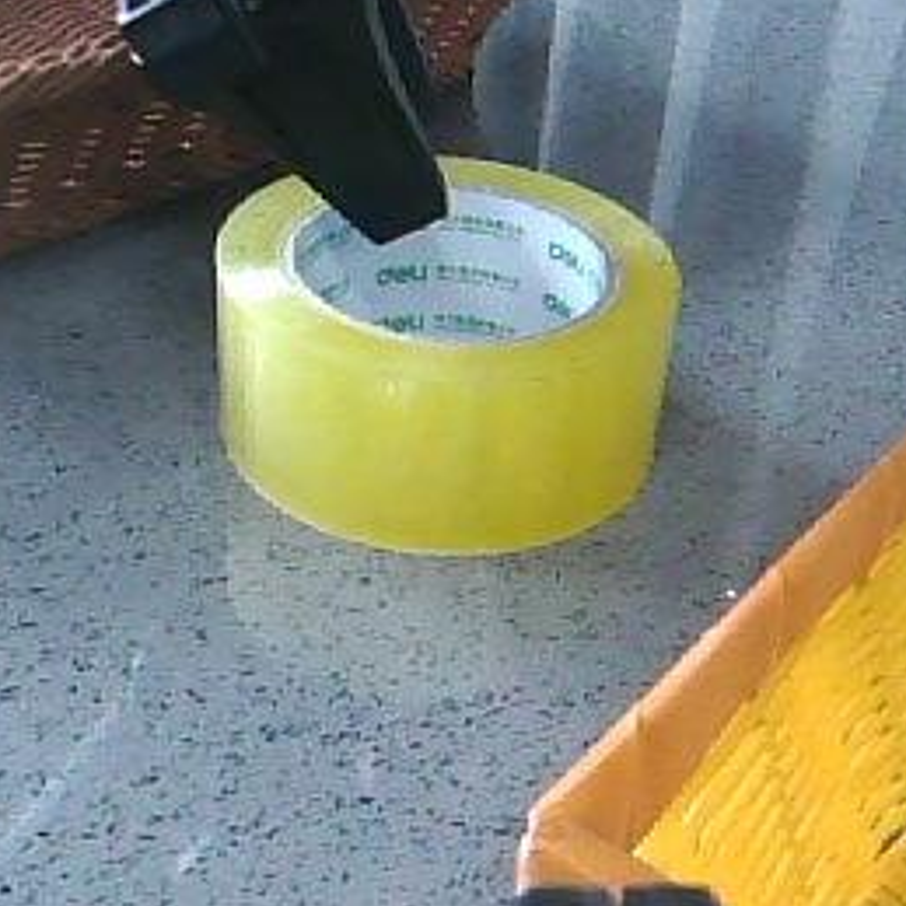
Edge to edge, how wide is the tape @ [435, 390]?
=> 10.7 centimeters
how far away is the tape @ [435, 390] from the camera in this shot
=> 38.3 centimeters
